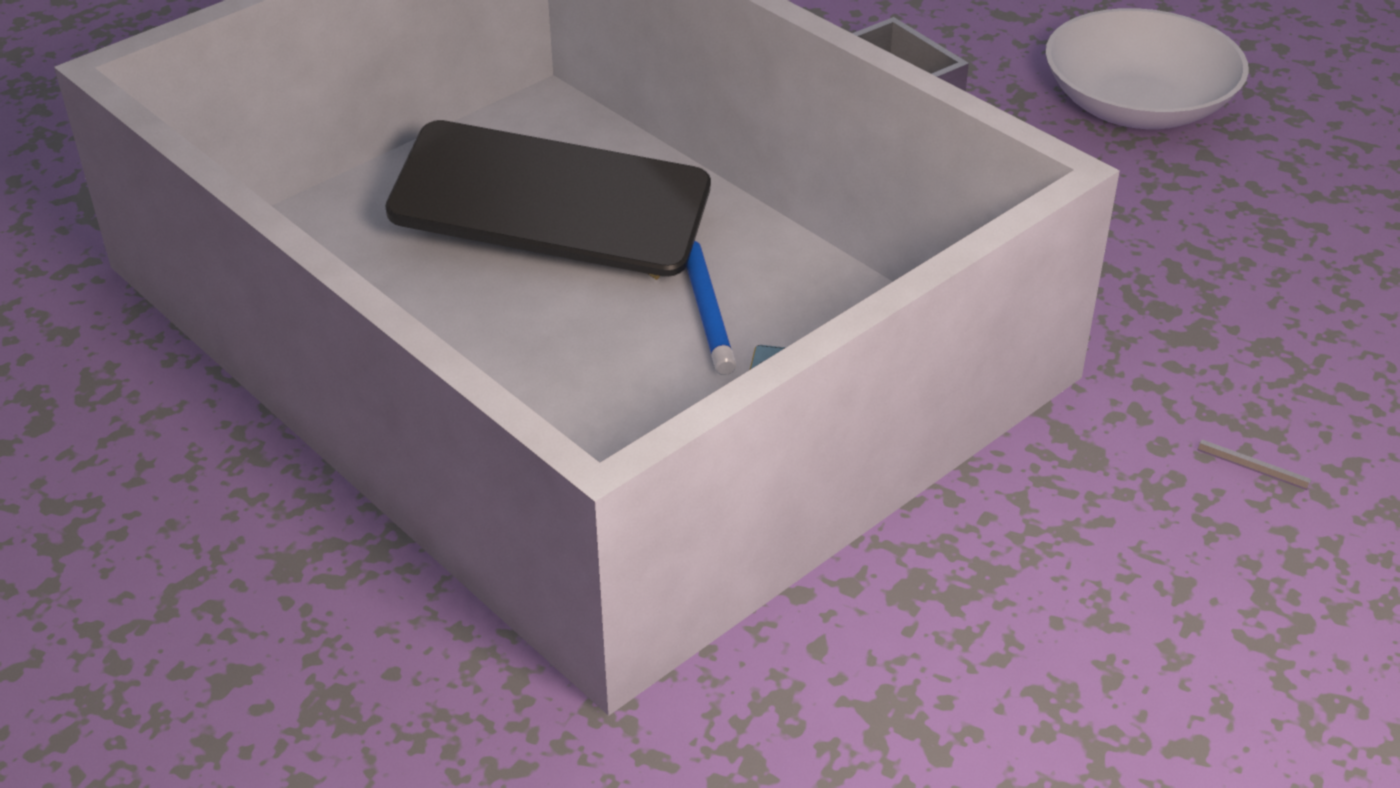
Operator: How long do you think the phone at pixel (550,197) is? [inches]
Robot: Roughly 6.3 in.
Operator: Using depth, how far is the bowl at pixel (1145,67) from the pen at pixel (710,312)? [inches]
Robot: 14.0 in or so.
